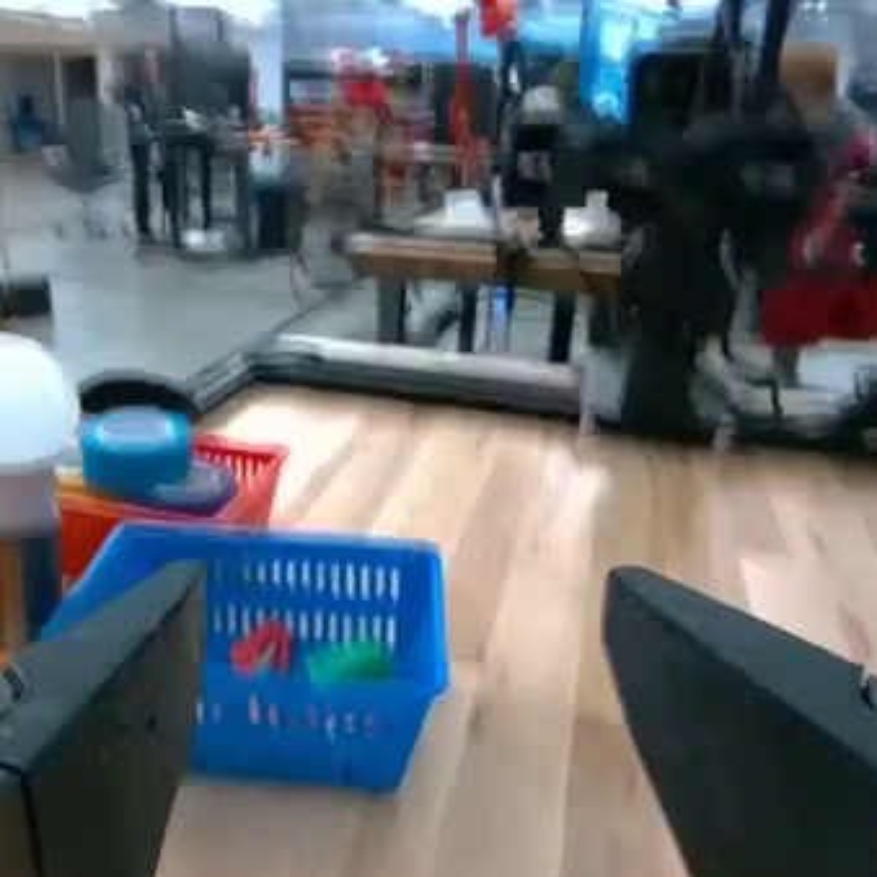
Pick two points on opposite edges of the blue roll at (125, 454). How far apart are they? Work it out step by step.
True size ≈ 5.6 cm
Edges: (84, 454), (190, 454)
Size in the image = 190 - 84 = 106 px
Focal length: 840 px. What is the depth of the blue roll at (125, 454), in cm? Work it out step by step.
Depth = focal length × true size / size in the image = 840 × 5.6 / 106 = 44.4 cm
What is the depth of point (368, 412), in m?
0.751
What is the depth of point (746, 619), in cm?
8.8
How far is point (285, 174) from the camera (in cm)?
443.3
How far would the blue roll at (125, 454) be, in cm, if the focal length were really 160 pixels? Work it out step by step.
Depth = focal length × true size / size in the image = 160 × 5.6 / 106 = 8.5 cm
